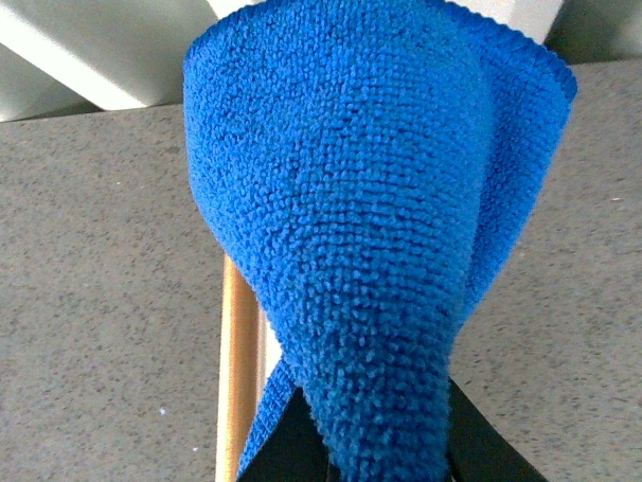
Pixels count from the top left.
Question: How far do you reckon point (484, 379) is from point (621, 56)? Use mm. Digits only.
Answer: 261

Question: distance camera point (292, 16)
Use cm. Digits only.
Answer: 9

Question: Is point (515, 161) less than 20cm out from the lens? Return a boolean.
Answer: True

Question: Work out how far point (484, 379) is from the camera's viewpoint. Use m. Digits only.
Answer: 0.27

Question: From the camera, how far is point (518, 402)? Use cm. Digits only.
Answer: 27

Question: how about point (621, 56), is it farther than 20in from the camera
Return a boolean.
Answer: False

